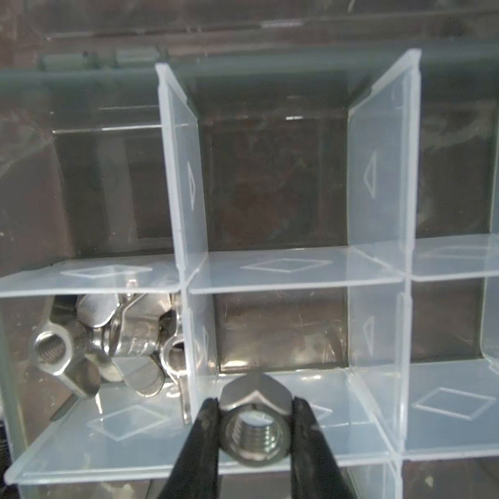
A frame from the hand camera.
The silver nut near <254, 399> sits 0.09 m from the camera.
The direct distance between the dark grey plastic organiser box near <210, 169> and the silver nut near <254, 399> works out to 0.10 m.
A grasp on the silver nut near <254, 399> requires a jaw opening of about 0.02 m.
